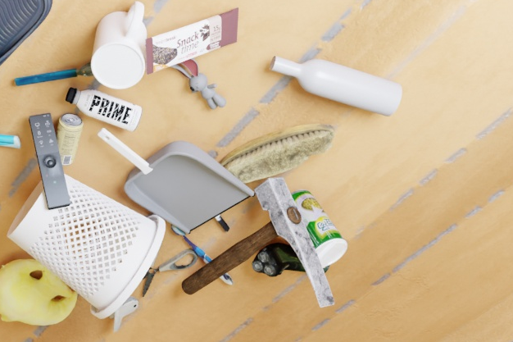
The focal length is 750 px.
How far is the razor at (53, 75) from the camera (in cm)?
112.4
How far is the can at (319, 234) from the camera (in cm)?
123.7
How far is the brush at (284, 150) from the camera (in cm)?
119.8
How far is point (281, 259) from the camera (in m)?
1.315
